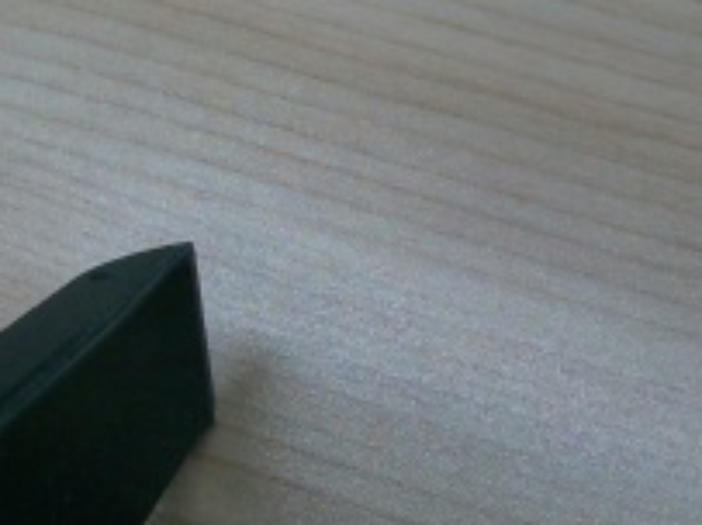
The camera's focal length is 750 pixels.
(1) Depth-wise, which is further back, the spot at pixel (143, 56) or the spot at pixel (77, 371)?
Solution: the spot at pixel (143, 56)
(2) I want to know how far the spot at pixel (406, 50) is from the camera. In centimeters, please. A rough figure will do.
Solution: 12 cm
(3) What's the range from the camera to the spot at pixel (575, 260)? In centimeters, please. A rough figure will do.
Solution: 10 cm
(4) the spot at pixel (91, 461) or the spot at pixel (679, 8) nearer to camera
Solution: the spot at pixel (91, 461)
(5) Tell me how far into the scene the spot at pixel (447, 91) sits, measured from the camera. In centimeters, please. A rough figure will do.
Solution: 12 cm
